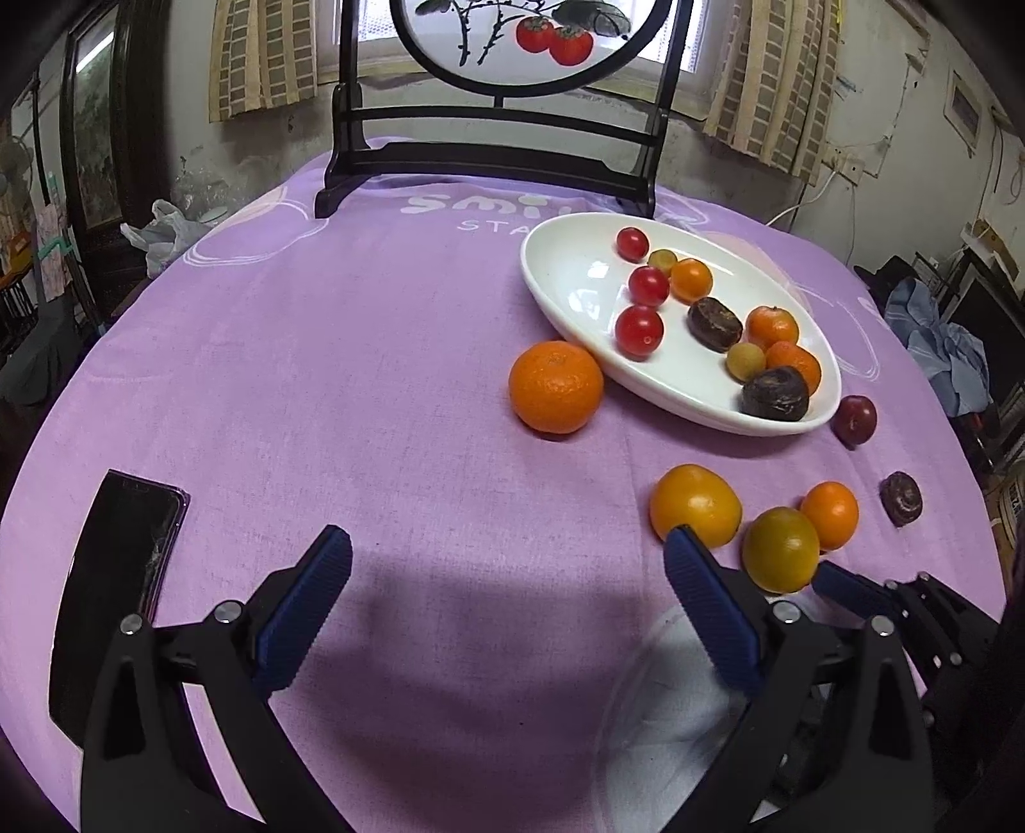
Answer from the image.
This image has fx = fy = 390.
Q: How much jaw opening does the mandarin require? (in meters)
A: The mandarin: about 0.045 m.
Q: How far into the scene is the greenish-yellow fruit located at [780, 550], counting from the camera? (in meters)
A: The greenish-yellow fruit located at [780, 550] sits about 0.131 m away.
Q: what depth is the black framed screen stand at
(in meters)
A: It's roughly 0.368 m from the lens.
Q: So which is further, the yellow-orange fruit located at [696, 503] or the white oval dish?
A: The white oval dish is more distant.
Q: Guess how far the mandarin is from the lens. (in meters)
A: Estimated at 0.173 m.
